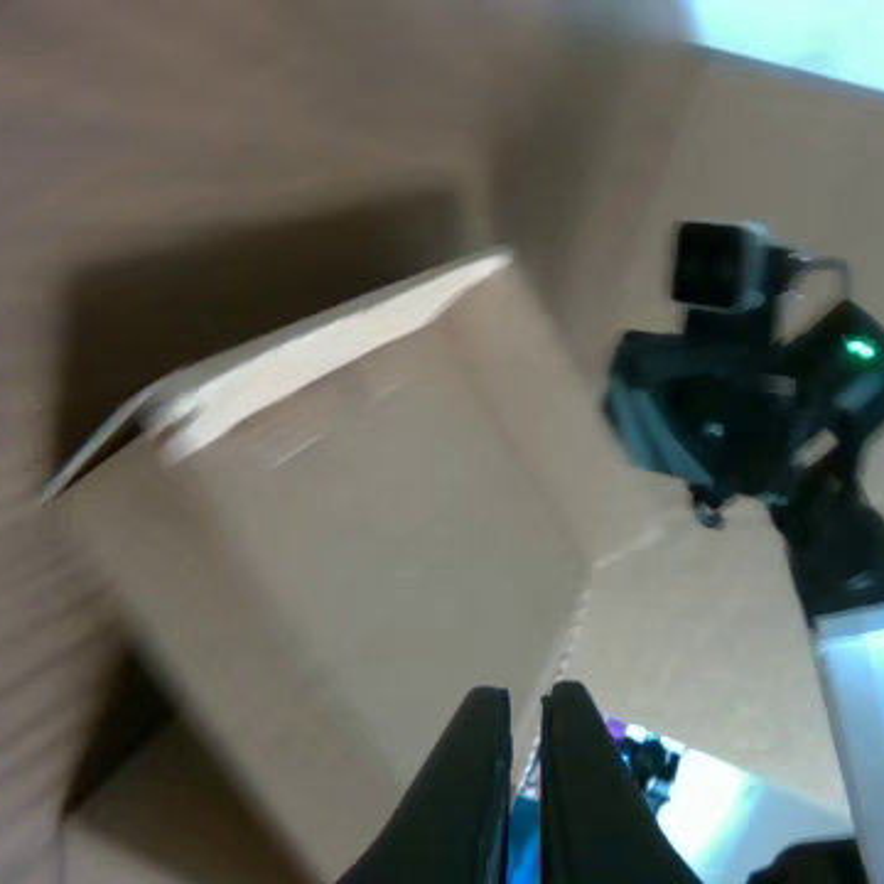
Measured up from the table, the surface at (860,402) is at 8.0 inches.
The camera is 4.5 inches above the table.
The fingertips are 4.2 inches off the table.
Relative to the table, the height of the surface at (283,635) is 1.7 inches.
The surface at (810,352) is 6.6 inches above the table.
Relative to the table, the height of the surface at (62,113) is 0.0 inches.
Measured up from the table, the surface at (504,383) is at 1.5 inches.
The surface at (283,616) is 1.6 inches above the table.
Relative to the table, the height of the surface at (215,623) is 1.3 inches.
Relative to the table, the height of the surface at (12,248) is 0.0 inches.
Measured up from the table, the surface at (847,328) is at 7.2 inches.
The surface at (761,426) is 5.9 inches above the table.
